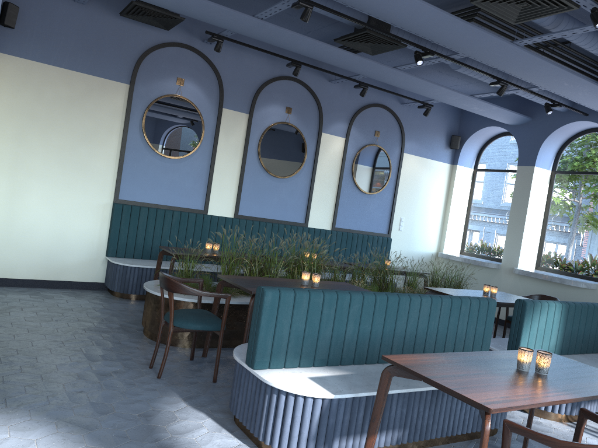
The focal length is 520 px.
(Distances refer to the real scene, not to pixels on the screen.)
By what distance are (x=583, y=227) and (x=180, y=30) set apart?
6.73 metres

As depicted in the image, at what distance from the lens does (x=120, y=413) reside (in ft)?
10.8

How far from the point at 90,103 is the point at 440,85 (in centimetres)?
471

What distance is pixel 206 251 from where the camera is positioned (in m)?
6.16

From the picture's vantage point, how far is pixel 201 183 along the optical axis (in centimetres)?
729

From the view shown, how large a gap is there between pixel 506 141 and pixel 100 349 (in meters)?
7.95

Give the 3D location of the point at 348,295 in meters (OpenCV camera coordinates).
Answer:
(0.33, 0.48, 3.45)

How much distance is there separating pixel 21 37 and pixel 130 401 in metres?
4.64

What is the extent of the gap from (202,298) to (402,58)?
4982 millimetres

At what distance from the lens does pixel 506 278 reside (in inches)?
341

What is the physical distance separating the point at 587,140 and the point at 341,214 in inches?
161

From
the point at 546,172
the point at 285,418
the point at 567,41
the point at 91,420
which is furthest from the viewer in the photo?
the point at 546,172

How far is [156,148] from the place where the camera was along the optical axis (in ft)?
22.6

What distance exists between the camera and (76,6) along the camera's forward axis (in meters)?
6.22

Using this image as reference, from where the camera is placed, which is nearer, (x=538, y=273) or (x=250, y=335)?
(x=250, y=335)

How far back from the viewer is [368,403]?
10.1ft

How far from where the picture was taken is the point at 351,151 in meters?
8.61

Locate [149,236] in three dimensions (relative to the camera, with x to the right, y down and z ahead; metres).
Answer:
(-1.99, 0.17, 6.91)

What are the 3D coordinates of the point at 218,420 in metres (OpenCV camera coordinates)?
(-0.53, 1.29, 3.39)

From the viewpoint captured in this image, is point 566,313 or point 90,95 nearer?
point 566,313

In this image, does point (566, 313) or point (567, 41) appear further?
point (567, 41)

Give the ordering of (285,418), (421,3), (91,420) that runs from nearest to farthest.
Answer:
(285,418) < (91,420) < (421,3)

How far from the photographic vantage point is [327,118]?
8.28 meters
